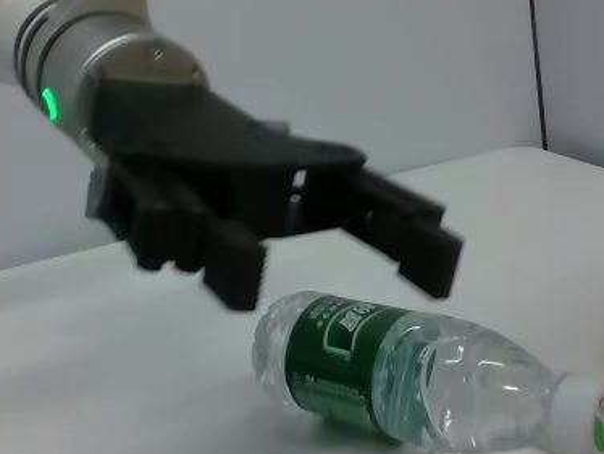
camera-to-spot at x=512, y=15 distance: 90 cm.
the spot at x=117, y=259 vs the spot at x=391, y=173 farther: The spot at x=391, y=173.
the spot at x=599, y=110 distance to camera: 85 cm.
